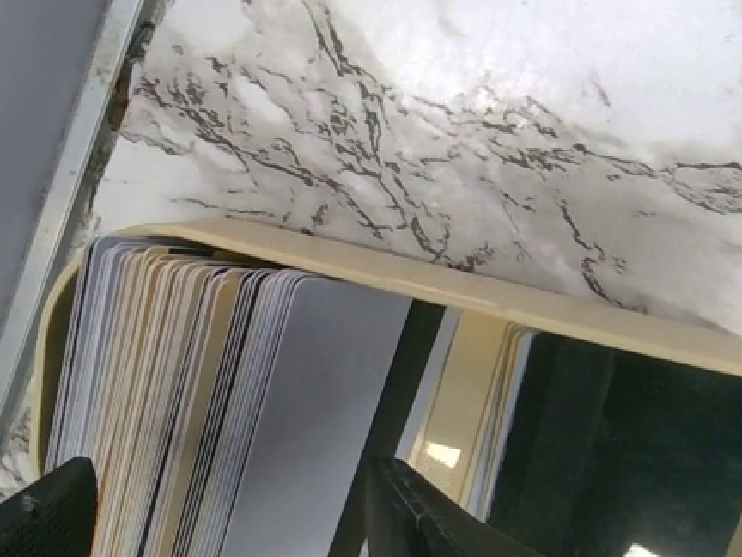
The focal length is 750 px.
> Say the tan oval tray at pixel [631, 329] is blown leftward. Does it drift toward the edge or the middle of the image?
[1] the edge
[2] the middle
2
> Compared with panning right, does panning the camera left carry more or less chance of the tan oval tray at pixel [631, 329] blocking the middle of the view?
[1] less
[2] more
1
